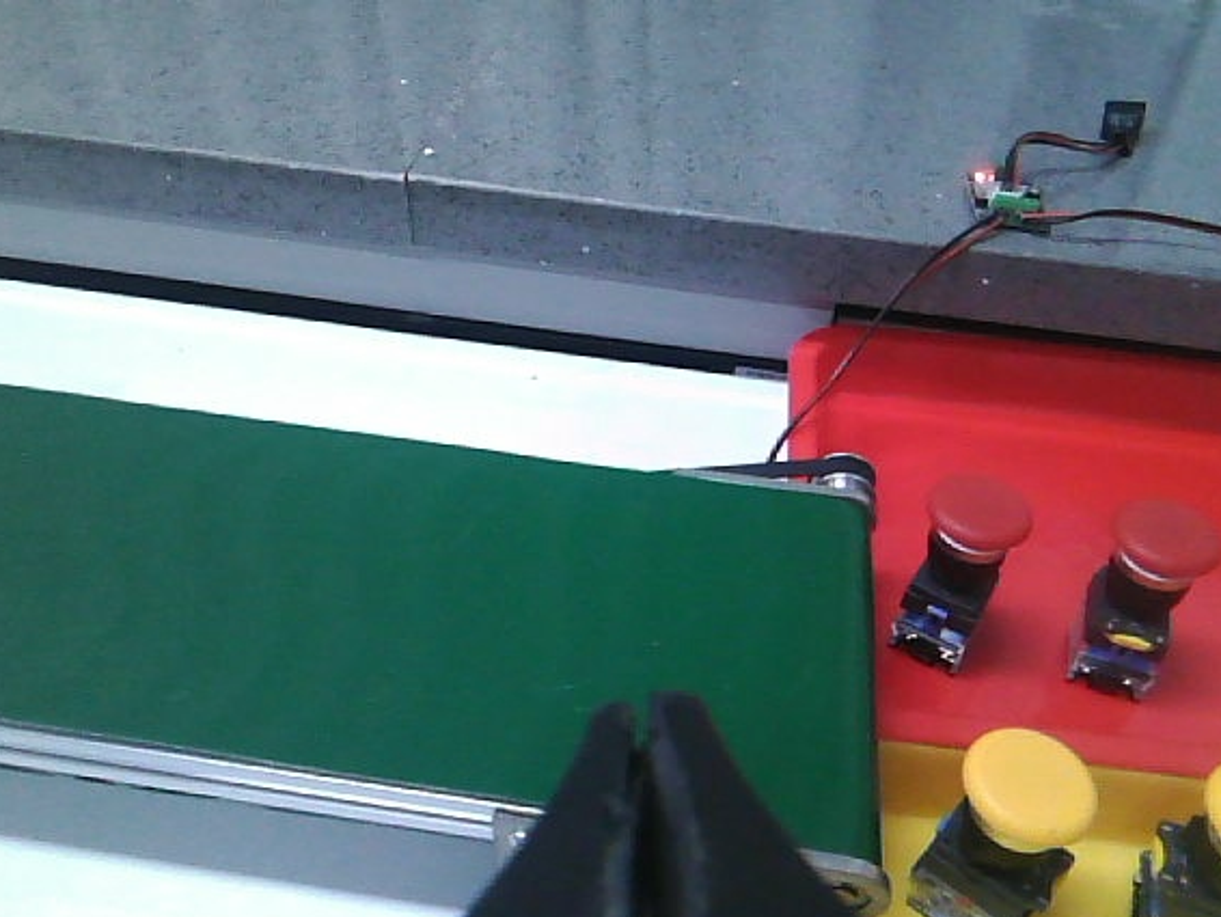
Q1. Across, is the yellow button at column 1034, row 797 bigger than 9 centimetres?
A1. no

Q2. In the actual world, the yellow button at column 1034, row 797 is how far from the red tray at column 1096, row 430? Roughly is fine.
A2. 29 centimetres

